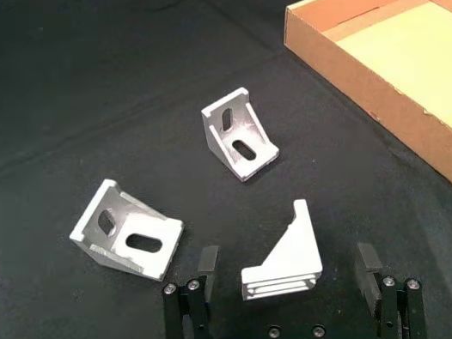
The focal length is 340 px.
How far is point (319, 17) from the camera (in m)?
0.33
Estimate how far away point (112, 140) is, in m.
0.25
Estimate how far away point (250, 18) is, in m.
0.36
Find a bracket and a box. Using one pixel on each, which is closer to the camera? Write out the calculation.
Bracket: pixel (114, 220), depth ≈ 19.3 cm
Box: pixel (431, 49), depth ≈ 33.0 cm
Depths: 19.3 < 33.0
Answer: bracket
